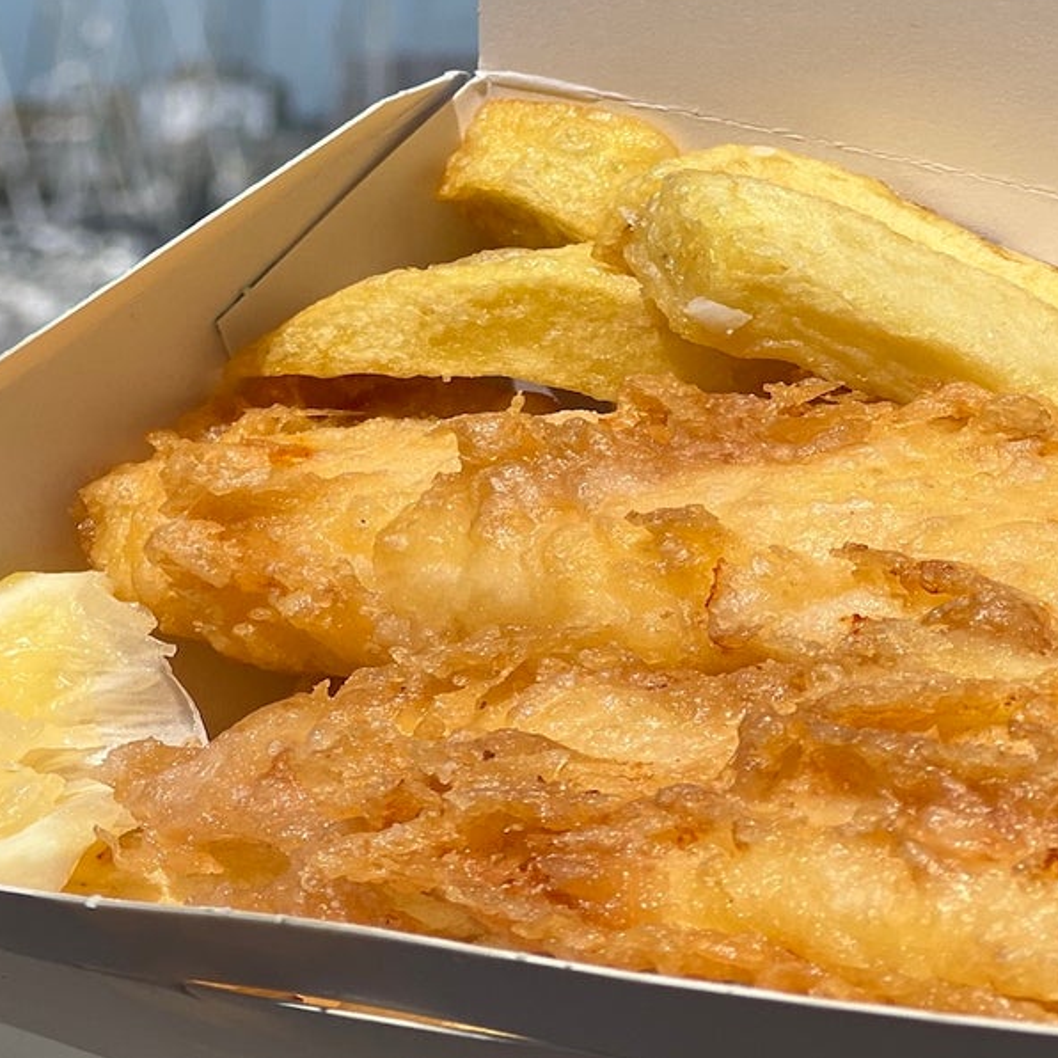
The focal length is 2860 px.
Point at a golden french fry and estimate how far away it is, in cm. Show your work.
Location: (499, 327)
Endpoints: (260, 339), (787, 373)
Size in the image = sqrt((787 - 260)^2 + (373 - 339)^2) = 528 px
Real size: about 6.3 cm
Distance = focal length * real size / size in the image = 2860 * 6.3 / 528 = 34.1 cm
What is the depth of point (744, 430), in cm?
30.9
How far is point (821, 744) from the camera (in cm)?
25.9
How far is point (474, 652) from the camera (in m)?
0.292
